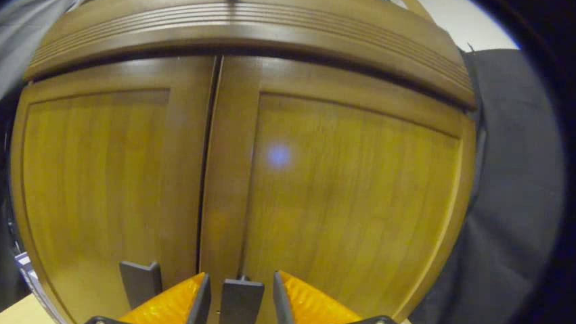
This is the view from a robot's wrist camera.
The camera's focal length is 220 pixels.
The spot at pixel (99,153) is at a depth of 12.1 cm.
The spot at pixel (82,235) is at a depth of 12.1 cm.
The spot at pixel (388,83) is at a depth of 15.2 cm.
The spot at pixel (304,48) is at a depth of 13.6 cm.
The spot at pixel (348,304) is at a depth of 16.8 cm.
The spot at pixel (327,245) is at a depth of 15.4 cm.
